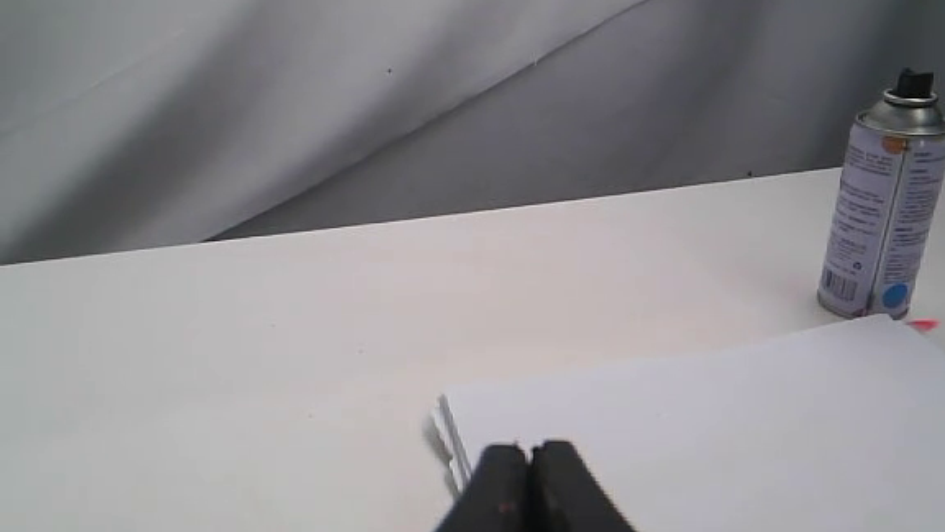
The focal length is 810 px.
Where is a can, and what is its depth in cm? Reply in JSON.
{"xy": [886, 202], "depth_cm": 52.6}
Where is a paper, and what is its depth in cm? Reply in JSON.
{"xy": [771, 472], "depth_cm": 42.0}
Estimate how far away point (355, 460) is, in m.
0.433
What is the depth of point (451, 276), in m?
0.627
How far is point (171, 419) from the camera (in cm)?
46.6
